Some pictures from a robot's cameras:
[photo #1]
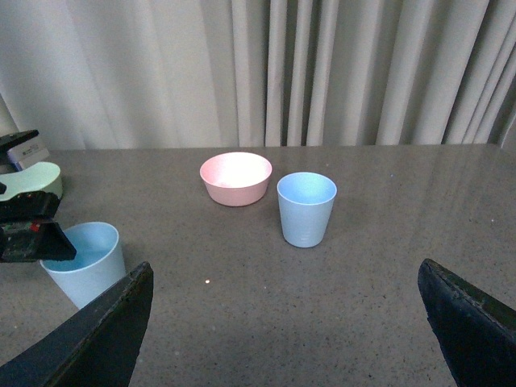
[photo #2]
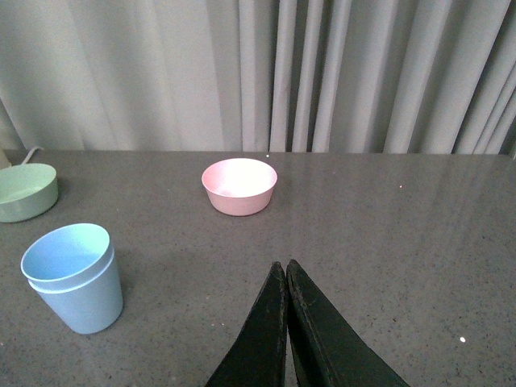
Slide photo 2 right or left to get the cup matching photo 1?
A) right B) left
A) right
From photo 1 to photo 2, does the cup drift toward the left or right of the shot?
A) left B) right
A) left
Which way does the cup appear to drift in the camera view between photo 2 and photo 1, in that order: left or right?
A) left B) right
B) right
